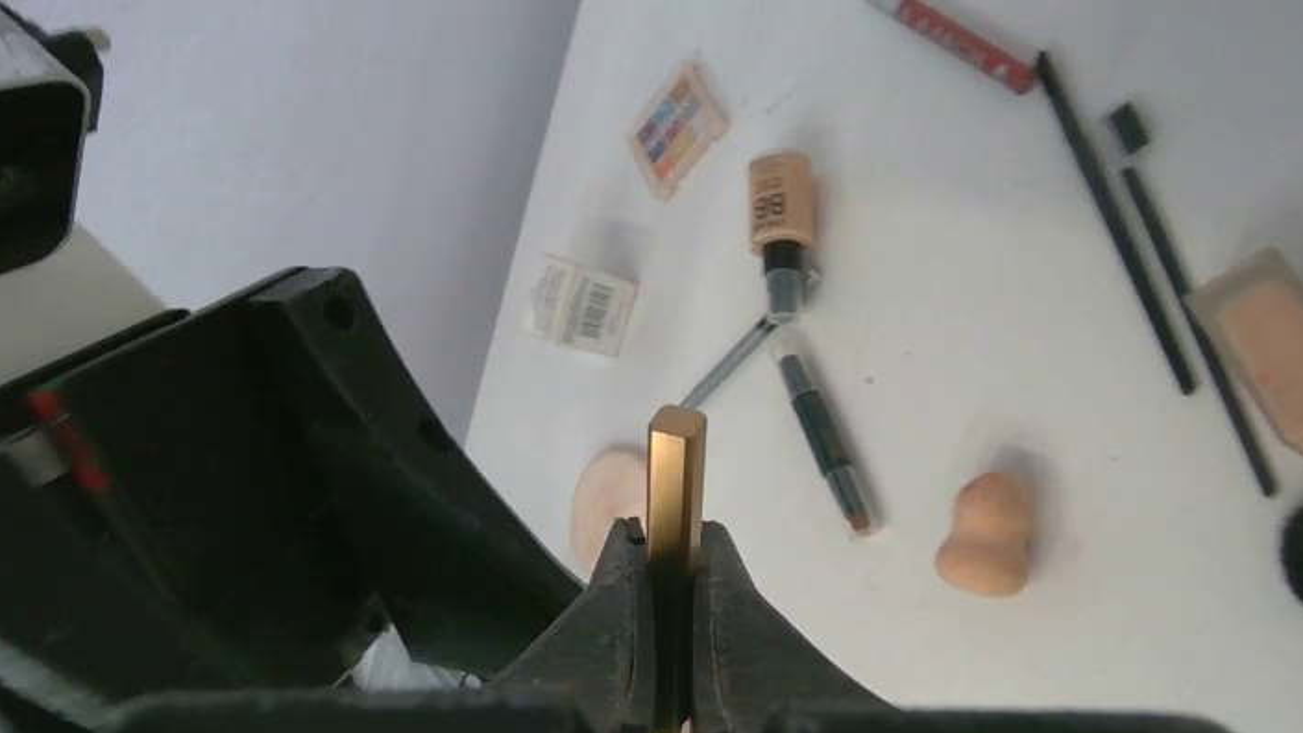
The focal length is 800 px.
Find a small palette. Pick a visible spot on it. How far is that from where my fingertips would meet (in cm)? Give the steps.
Where the fingertips would meet: pixel (676, 534), depth ≈ 14.9 cm
Small palette: pixel (675, 126), depth ≈ 55.7 cm
Ahead = object depth - fingertip depth = 55.7 - 14.9 = 40.8 cm
Right of the fingertips ≈ -0.5 cm
Down from the fingertips ≈ -23.9 cm
Total distance = √(ahead² + right² + down²) = √(40.8² + (-0.5)² + (-23.9)²) = 47.3 cm
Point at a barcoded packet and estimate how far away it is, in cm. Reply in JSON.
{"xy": [581, 305], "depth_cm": 55.1}
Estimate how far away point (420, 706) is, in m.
0.03
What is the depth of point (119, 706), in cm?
11.6
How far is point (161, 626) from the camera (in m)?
0.12
